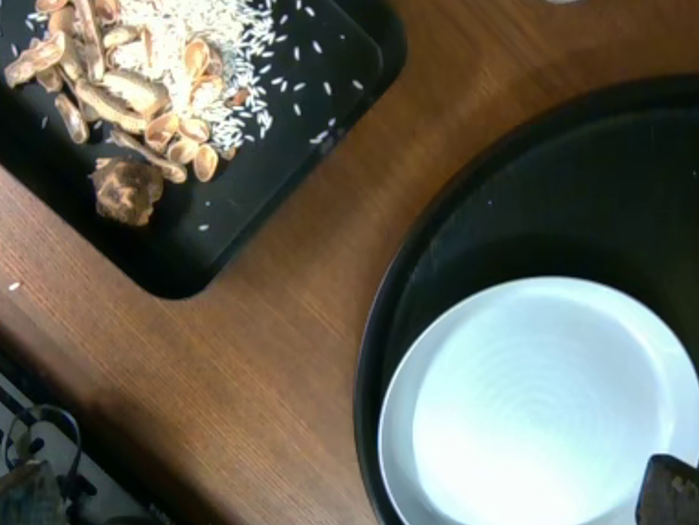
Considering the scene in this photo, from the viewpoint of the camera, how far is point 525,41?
1.079 feet

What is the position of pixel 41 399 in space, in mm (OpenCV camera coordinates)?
(-183, 81, 351)

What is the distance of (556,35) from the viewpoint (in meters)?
0.328

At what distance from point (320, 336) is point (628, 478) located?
0.684 ft

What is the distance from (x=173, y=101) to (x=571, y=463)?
315mm

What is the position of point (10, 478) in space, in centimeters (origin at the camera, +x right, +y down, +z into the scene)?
(-4.8, 3.1, 8.3)

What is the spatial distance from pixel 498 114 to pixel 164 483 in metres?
0.297

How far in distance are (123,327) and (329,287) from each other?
12.4 cm

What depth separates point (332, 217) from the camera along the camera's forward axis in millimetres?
343

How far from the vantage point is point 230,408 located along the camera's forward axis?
35.8 centimetres

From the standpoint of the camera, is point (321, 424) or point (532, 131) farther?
point (321, 424)

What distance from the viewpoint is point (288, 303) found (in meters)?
0.349

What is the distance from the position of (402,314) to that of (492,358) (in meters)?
0.060

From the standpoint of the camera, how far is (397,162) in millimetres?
338

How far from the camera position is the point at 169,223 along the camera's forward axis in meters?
0.343

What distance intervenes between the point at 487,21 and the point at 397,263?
5.55 inches

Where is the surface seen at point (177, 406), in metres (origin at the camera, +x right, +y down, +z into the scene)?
(-0.104, 0.087, 0.358)

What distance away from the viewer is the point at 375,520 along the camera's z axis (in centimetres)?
36.7

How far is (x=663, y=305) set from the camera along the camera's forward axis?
0.346 m
